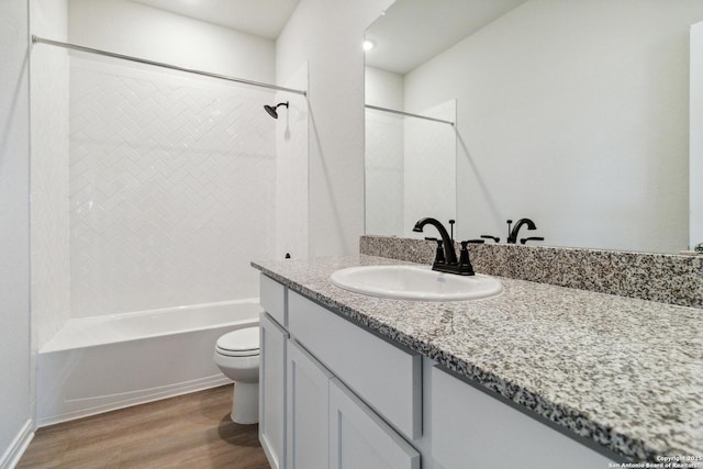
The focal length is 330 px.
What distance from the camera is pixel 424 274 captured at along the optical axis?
1161 mm

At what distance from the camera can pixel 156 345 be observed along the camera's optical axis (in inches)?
81.9

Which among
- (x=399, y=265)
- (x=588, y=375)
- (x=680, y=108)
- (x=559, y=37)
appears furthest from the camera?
(x=399, y=265)

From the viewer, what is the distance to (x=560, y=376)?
382 mm

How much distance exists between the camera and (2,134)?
4.84 ft

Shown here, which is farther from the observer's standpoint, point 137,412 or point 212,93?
point 212,93

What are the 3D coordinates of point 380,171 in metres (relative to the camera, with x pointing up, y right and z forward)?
(0.32, 0.15, 1.71)

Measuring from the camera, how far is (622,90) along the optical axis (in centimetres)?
80

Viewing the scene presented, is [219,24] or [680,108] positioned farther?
[219,24]

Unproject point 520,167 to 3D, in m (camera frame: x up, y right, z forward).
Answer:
(0.21, 0.54, 1.06)

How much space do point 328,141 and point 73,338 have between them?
1.98 m

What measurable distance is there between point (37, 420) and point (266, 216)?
1.95 m

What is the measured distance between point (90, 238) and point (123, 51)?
1426 millimetres

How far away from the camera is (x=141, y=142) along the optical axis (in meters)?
2.58

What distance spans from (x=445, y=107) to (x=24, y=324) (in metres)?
2.25

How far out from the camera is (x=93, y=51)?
6.36 feet

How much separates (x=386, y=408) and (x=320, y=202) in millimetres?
1748

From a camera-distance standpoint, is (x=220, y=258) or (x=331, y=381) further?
(x=220, y=258)

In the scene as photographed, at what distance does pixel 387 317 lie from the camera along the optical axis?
24.5 inches

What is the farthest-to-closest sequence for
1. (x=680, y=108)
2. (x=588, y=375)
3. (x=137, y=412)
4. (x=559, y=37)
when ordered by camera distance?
1. (x=137, y=412)
2. (x=559, y=37)
3. (x=680, y=108)
4. (x=588, y=375)

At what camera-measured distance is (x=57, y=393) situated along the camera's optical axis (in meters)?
1.83

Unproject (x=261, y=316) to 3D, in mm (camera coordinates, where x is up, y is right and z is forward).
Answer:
(-360, -391, 1453)

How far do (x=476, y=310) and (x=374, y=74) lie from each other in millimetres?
1401
